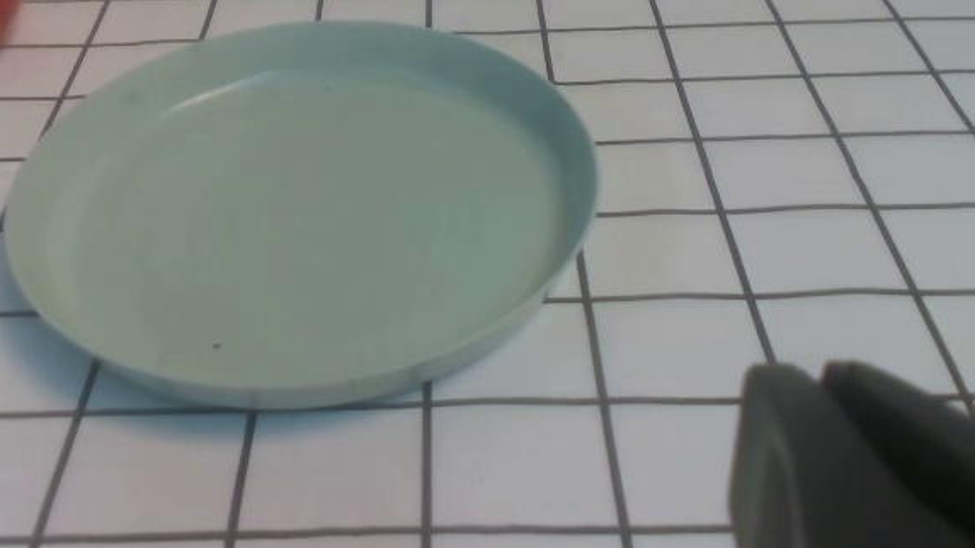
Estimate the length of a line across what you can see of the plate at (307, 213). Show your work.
True size ≈ 18.6 cm
Edges: (7, 215), (592, 215)
Size in the image = 592 − 7 = 585 px
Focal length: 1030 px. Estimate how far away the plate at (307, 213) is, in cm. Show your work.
Distance = focal length × true size / size in the image = 1030 × 18.6 / 585 = 32.7 cm
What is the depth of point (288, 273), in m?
0.329
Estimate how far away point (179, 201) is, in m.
0.358
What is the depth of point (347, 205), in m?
0.353
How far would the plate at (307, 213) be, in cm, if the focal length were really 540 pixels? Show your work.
Distance = focal length × true size / size in the image = 540 × 18.6 / 585 = 17.2 cm
